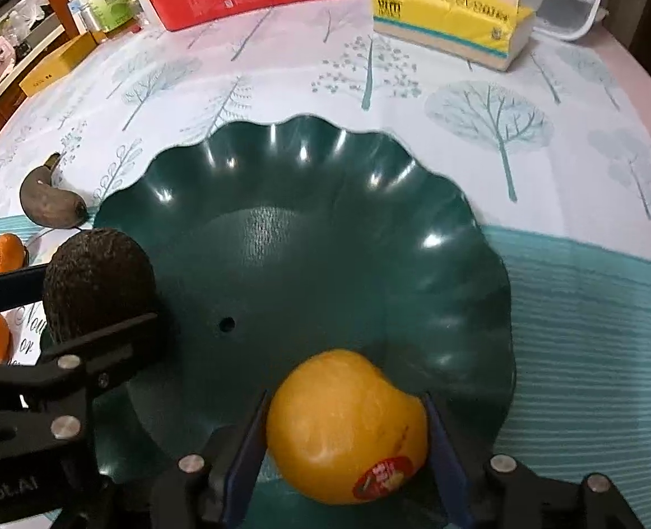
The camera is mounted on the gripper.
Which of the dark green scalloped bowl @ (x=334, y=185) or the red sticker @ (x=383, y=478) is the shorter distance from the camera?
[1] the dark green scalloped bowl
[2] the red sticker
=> [2] the red sticker
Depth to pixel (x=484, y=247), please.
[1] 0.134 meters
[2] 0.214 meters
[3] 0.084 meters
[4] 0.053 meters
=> [1] 0.134 meters
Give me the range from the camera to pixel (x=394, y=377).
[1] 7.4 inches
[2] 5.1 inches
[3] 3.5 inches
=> [2] 5.1 inches
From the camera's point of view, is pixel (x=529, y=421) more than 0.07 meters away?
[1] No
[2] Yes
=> [2] Yes
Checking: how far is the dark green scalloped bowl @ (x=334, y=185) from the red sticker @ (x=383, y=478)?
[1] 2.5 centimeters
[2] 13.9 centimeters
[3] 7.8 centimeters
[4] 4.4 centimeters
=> [2] 13.9 centimeters
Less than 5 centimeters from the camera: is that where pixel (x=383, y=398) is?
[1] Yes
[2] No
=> [2] No
